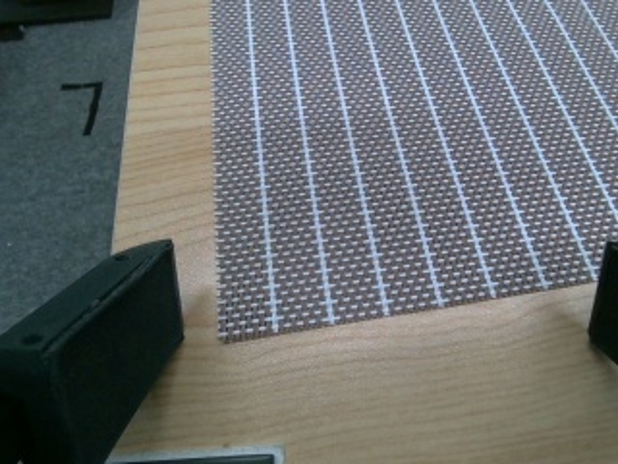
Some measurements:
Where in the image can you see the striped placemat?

477,145

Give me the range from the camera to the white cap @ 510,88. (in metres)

Not visible.

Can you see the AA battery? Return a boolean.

False

